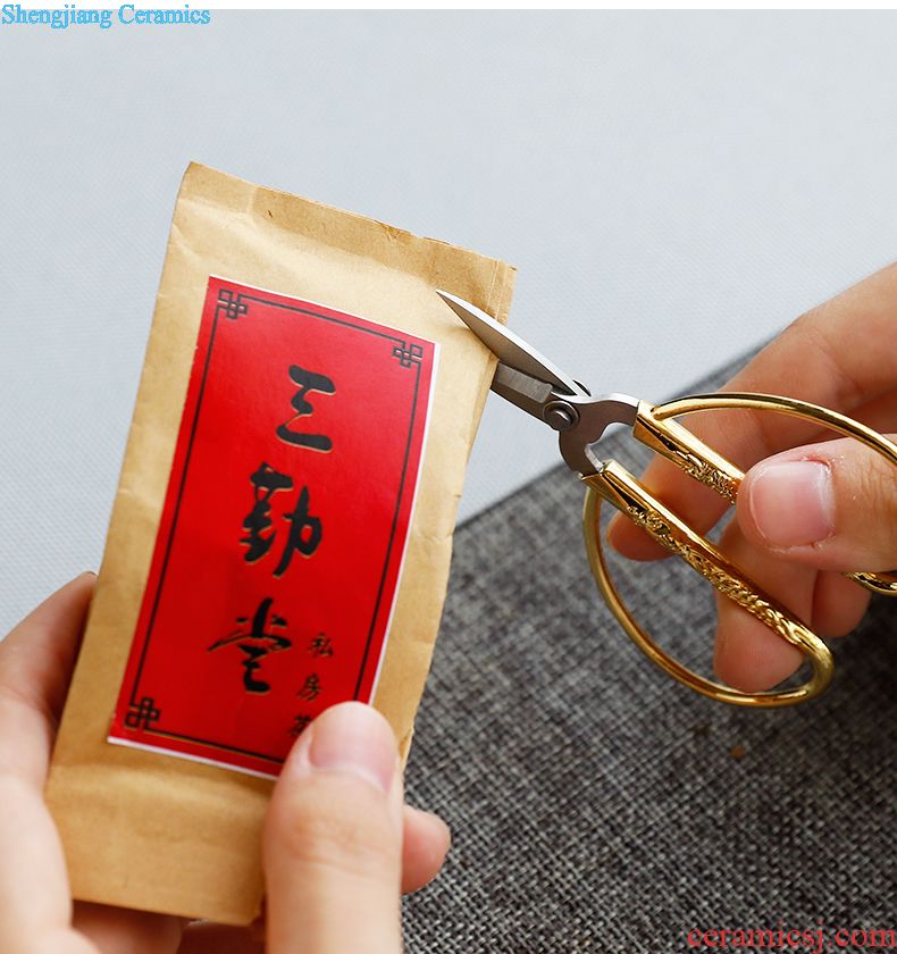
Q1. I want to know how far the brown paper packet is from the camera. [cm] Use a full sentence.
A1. The brown paper packet is at a depth of 25.4 centimetres.

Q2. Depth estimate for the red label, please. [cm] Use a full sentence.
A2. Looking through the camera, the red label is about 25.3 centimetres away.

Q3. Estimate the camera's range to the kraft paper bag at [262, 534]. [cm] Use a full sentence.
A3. The range from the camera to the kraft paper bag at [262, 534] is 25.2 centimetres.

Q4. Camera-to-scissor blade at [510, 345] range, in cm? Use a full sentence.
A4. The z-distance from the camera to the scissor blade at [510, 345] is 27.2 centimetres.

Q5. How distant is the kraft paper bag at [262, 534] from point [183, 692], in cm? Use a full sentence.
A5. The kraft paper bag at [262, 534] lies at a distance from point [183, 692] of about 2.8 centimetres.

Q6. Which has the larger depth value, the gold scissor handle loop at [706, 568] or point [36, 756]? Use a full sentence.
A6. Depth comparison of the gold scissor handle loop at [706, 568] and point [36, 756]: the farther is the gold scissor handle loop at [706, 568].

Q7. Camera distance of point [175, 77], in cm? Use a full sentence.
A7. Relative to the camera, point [175, 77] sits at a depth of 40.2 centimetres.

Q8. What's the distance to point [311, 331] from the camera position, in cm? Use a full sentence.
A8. The camera sees point [311, 331] at a depth of 25.8 centimetres.

